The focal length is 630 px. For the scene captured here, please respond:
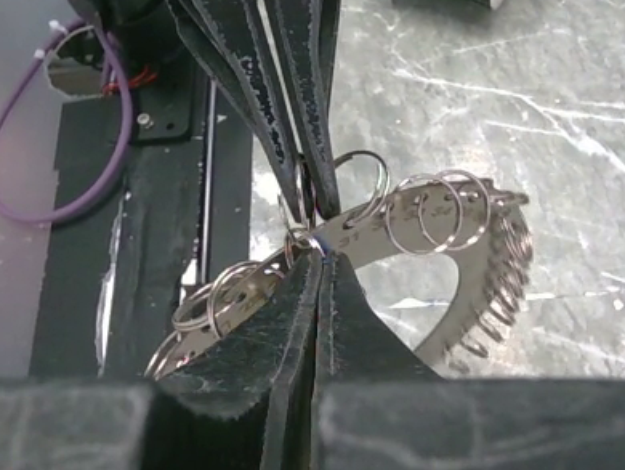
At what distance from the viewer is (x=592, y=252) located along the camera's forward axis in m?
0.432

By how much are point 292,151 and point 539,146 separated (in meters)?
0.362

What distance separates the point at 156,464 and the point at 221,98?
51.6cm

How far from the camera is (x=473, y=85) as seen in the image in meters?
0.496

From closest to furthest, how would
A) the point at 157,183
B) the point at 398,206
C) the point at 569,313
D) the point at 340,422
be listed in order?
the point at 340,422 → the point at 398,206 → the point at 569,313 → the point at 157,183

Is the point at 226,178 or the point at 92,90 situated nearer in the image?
the point at 226,178

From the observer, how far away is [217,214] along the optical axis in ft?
1.609

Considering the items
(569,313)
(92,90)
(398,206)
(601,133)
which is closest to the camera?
(398,206)

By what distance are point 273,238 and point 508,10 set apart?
279 mm

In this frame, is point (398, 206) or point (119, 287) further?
point (119, 287)

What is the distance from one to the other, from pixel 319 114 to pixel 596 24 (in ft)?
1.456

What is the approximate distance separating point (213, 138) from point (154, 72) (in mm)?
81

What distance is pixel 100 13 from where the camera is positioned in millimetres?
448

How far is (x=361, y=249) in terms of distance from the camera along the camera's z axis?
17.5 centimetres

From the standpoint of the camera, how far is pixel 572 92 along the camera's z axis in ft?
1.575

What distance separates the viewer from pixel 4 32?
588 millimetres

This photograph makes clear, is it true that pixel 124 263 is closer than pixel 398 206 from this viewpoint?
No

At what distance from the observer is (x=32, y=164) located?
52.6 centimetres

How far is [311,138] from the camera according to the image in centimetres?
15.4

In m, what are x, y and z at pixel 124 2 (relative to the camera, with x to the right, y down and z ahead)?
(-0.136, -0.168, 0.449)

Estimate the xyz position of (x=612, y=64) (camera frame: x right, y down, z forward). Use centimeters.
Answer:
(24.1, -13.6, 48.4)

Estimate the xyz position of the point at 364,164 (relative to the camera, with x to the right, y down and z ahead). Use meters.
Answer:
(0.040, -0.055, 0.485)

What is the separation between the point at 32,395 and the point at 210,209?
462mm
